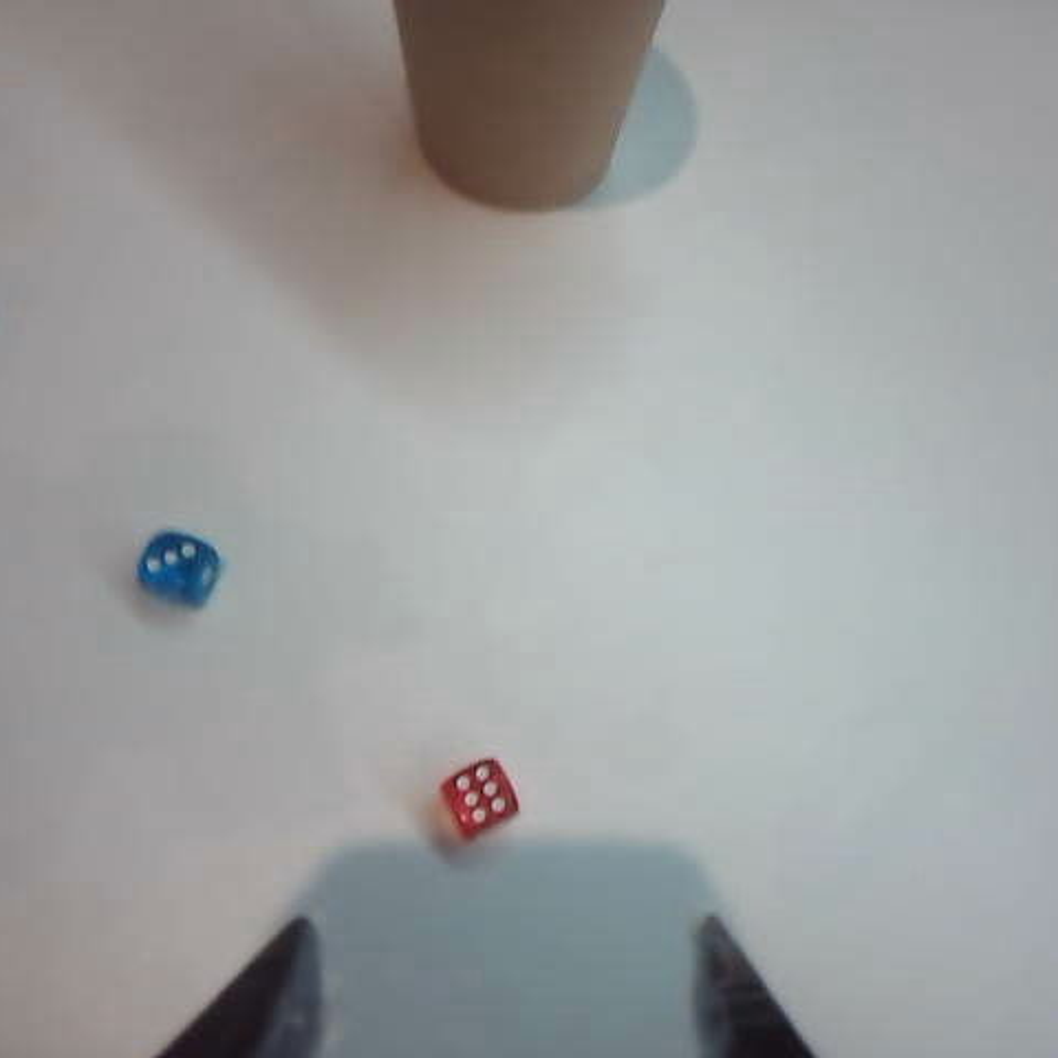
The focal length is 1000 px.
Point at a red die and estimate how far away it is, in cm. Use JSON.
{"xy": [474, 799], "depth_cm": 18.5}
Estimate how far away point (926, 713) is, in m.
0.218
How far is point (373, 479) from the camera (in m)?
0.221
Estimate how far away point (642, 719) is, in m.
0.207
